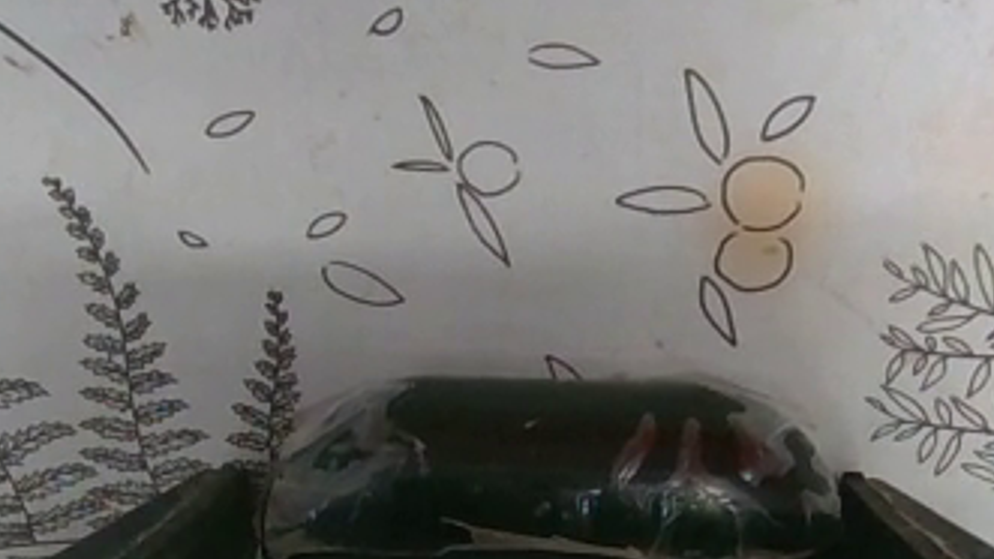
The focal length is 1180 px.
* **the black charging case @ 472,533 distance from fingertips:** 2.6 centimetres.
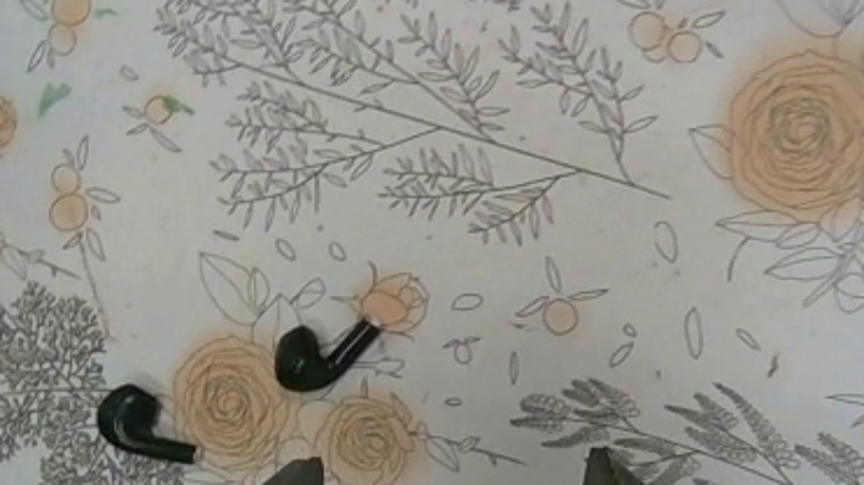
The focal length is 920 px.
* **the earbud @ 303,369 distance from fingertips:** 10.9 centimetres.
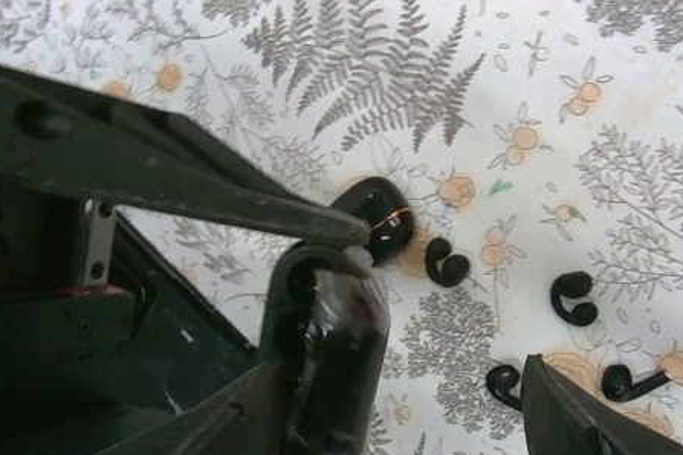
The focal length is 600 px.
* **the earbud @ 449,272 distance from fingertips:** 16.7 centimetres.
